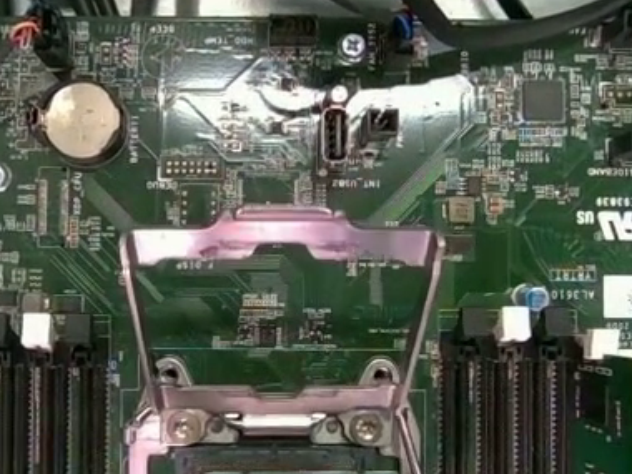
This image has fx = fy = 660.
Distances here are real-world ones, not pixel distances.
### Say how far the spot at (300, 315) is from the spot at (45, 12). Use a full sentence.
The 3D distance between the spot at (300, 315) and the spot at (45, 12) comes to 0.099 meters.

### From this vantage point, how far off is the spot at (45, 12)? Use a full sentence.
The distance between the lens and the spot at (45, 12) is 0.160 meters.

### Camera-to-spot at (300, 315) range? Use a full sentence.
In camera coordinates, the spot at (300, 315) has a depth of 0.174 meters.

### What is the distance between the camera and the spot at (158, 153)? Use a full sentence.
From the viewpoint of this photo, the spot at (158, 153) is 0.175 meters away.

